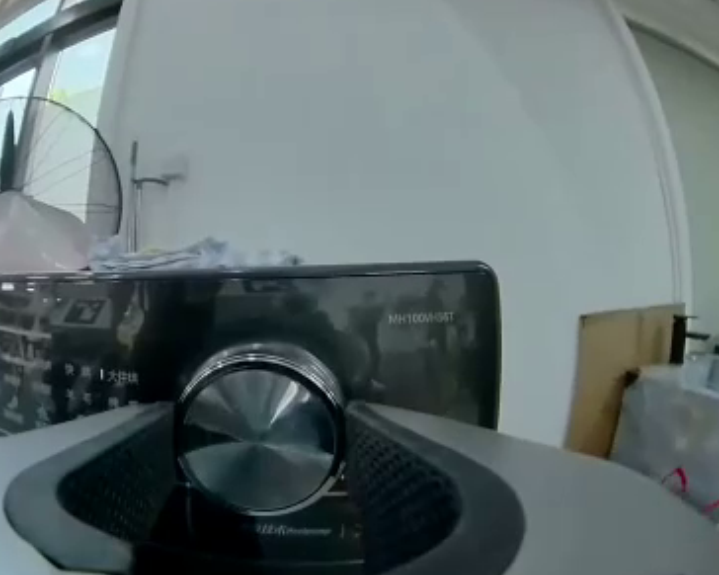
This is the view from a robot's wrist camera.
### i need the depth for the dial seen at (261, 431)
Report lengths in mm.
92

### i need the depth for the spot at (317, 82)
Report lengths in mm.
836

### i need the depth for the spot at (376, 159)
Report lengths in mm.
871

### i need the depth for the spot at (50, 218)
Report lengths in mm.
189

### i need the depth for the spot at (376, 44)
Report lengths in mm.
855

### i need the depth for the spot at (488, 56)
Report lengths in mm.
910

